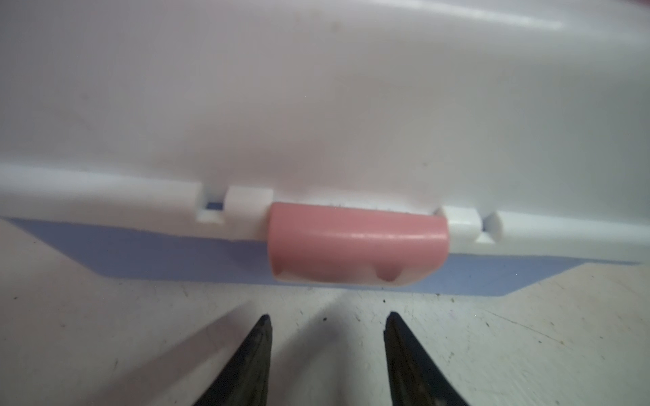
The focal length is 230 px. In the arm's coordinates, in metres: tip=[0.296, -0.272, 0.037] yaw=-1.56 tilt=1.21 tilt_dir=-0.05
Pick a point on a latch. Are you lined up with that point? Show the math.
Latch: at (356, 243)
Where the gripper would land if lowered straight down: (325, 330)
Gap right in the picture: about -0.001 m
Gap up in the picture: about 0.006 m
Picture right, in the arm's axes = (cos(yaw), sin(yaw)) = (cos(-1.56), sin(-1.56)) = (0.011, -1.000)
Picture up, in the arm's axes = (-sin(yaw), cos(yaw)) = (1.000, 0.011)
Move = gap right * picture right + gap up * picture up = -0.001 * (0.011, -1.000) + 0.006 * (1.000, 0.011) = (0.006, 0.001) m
Goal = tip + move = (0.296, -0.272) + (0.006, 0.001) = (0.302, -0.271) m
Length of the move = sqrt(0.006^2 + 0.001^2) = 0.006 m
Lined up (within 0.02 m)? 0.006 < 0.02, so yes
